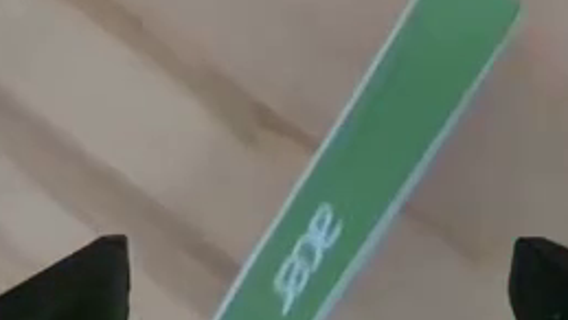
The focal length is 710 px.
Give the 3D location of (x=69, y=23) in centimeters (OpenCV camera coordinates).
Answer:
(-6.7, -4.3, 21.6)

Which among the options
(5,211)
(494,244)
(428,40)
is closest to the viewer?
(428,40)

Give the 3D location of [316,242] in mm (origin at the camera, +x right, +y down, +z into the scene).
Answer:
(6, 15, 132)

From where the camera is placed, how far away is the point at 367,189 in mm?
127

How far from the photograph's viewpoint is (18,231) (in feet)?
0.778

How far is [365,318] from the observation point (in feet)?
0.694

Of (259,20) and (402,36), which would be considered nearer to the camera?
(402,36)

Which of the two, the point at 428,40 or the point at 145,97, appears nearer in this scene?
the point at 428,40

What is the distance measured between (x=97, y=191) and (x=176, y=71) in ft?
0.160

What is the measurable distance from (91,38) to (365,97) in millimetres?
121

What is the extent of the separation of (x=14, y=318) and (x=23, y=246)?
6.93 inches

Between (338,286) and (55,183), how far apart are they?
5.10 inches

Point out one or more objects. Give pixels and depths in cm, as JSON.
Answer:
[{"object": "upright green-edged box", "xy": [338, 220], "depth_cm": 13.0}]

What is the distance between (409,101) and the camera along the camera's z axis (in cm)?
12.2

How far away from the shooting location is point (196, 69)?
0.685ft

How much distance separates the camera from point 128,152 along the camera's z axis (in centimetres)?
22.0

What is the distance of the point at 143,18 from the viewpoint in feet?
0.687

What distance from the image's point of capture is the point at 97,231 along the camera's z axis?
0.752 ft
